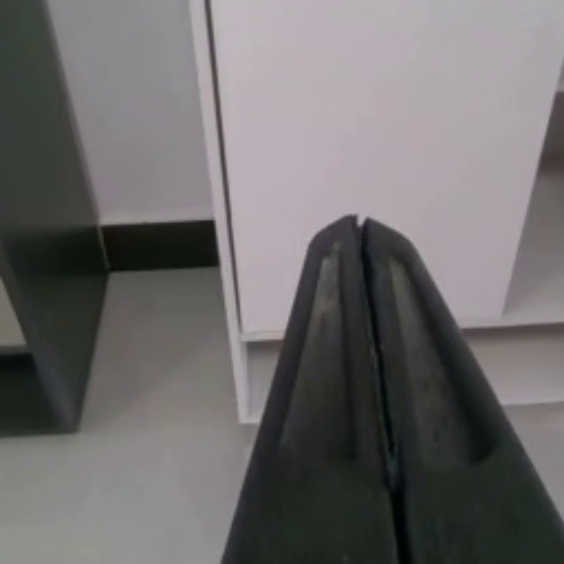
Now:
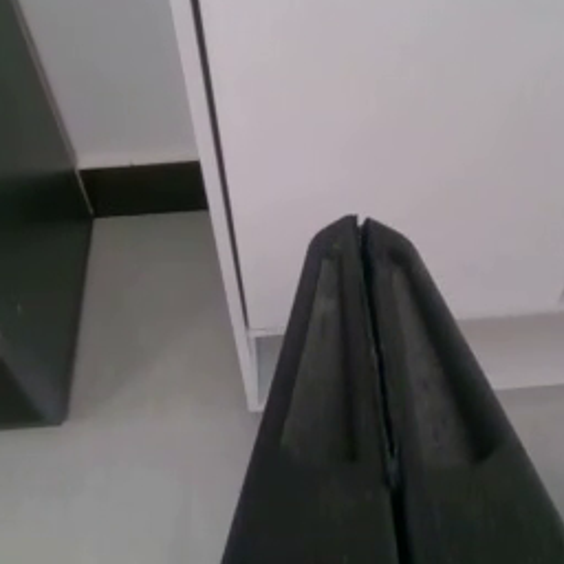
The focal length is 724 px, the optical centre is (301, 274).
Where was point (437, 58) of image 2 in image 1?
[384, 89]
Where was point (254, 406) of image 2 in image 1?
[246, 417]
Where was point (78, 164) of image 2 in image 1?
[100, 220]
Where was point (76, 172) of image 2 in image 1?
[98, 228]
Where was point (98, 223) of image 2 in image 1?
[112, 276]
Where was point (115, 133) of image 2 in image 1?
[133, 196]
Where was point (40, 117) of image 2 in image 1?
[73, 176]
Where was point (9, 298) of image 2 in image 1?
[43, 307]
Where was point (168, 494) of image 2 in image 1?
[167, 494]
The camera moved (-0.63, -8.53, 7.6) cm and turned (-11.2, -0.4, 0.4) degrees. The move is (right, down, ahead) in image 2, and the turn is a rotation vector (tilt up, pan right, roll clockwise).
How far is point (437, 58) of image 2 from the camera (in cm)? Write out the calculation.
Same point in image 1: (384, 89)
Lens distortion: small
Without the rotation = (384, 89) rotated by (11.2, 0.4, -0.4) degrees = (394, -73)
Disparity in y = -73 − 58 = -131 px
Pixels from centre = -73 − 274 = -347 px
Depth = (focal length × move down − pixels from centre × move ahead) ÷ disparity = (724 × (-8.53) − (-347) × 7.6) ÷ (-131) = (-6175.72 − (-2637.2)) ÷ (-131) = -3538.52 ÷ (-131) = 27.0 cm
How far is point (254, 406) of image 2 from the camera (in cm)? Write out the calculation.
Same point in image 1: (246, 417)
Lens distortion: small
Without the rotation = (246, 417) rotated by (11.2, 0.4, -0.4) degrees = (253, 274)
Disparity in y = 274 − 406 = -132 px
Pixels from centre = 274 − 274 = 0 px
Depth = (focal length × move down − pixels from centre × move ahead) ÷ disparity = (724 × (-8.53) − 0 × 7.6) ÷ (-132) = (-6175.72 − 0) ÷ (-132) = -6175.72 ÷ (-132) = 46.8 cm
